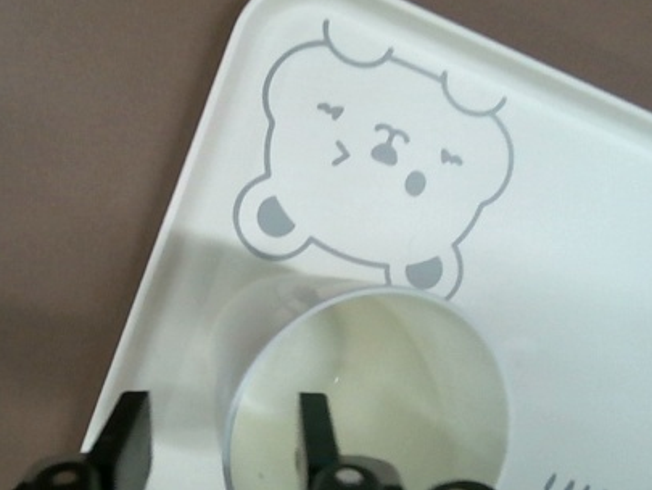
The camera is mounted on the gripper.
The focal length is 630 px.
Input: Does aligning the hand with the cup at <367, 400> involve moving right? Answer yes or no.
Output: yes
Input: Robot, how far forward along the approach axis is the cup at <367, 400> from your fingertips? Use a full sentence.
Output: Depth-wise, along the approach, the cup at <367, 400> lies in front of the fingers by 5.6 cm.
